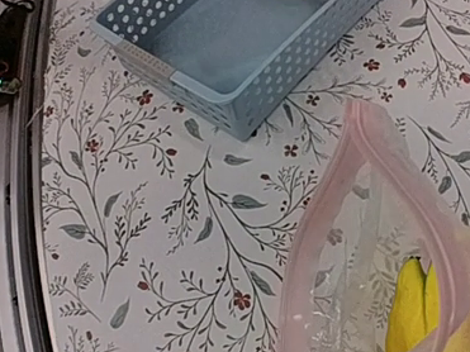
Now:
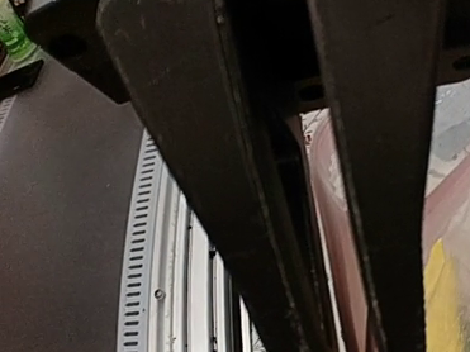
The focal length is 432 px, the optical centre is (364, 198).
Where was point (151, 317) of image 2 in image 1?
out of view
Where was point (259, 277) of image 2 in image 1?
moved
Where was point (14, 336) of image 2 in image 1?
out of view
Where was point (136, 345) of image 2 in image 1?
out of view
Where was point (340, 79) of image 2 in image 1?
moved
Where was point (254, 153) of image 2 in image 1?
moved
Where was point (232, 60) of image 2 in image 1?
moved
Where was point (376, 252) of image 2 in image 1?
moved
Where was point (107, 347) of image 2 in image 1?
out of view
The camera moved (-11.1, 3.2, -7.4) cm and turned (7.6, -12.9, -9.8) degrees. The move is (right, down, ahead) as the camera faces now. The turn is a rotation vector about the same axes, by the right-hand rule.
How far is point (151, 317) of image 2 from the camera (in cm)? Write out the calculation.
In image 1: out of view, so can't triangulate
Depth by eye: about 40.4 cm
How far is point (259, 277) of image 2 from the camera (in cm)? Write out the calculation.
In image 1: it moved, so can't triangulate
Depth by eye: about 5.8 cm
